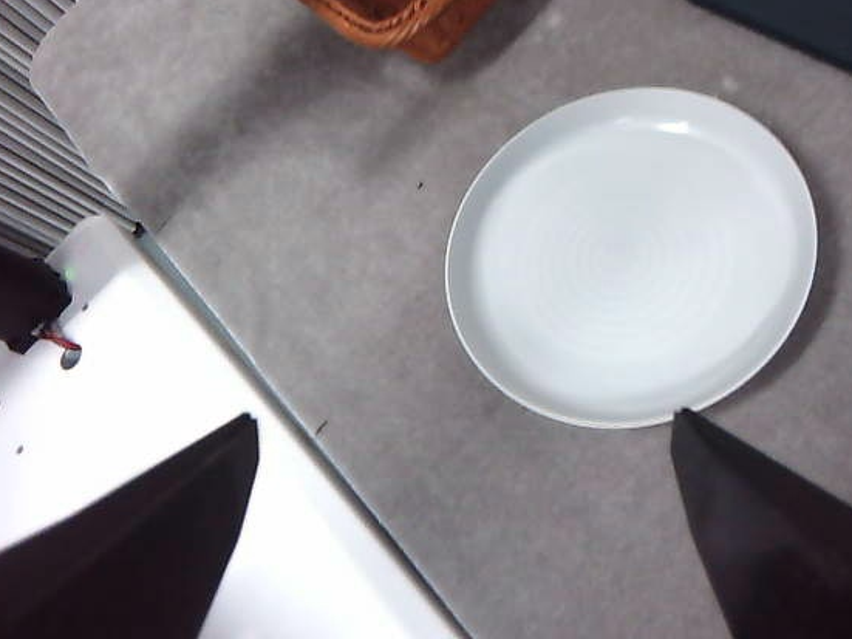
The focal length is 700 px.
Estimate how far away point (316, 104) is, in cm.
50.9
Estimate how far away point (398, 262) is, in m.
0.425
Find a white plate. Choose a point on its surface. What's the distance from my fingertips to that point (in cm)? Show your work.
Where the fingertips would meet: pixel (471, 433), depth ≈ 12.3 cm
White plate: pixel (633, 245), depth ≈ 36.6 cm
Ahead = object depth − fingertip depth = 36.6 − 12.3 = 24.3 cm
Right of the fingertips ≈ 8.7 cm
Down from the fingertips ≈ -4.0 cm
Total distance = √(ahead² + right² + down²) = √(24.3² + 8.7² + (-4.0)²) = 26.1 cm
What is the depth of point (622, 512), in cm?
32.0
